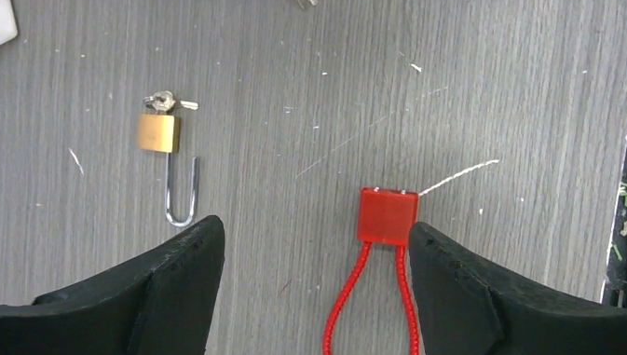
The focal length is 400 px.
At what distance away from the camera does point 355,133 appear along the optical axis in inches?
10.01

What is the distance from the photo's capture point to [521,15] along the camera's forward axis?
0.223 metres

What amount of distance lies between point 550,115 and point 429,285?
156mm

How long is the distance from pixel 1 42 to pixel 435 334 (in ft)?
1.320

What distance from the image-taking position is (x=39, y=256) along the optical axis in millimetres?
339

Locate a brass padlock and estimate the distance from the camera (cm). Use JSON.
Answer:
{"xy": [157, 132], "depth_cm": 28.5}

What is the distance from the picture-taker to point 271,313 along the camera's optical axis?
0.904ft

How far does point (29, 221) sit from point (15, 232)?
0.065 ft

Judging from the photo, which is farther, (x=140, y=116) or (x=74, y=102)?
(x=74, y=102)

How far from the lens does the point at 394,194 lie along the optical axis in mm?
229

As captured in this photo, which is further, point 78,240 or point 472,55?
point 78,240

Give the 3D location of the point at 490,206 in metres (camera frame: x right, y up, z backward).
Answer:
(0.103, -0.017, -0.231)

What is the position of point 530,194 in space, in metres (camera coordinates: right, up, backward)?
(0.123, -0.009, -0.224)

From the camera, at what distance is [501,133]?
228 millimetres

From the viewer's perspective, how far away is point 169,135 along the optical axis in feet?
0.930

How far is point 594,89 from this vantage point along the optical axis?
0.213 meters

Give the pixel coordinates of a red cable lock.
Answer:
(387, 216)

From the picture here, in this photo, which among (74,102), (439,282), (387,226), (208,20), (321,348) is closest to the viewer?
(439,282)
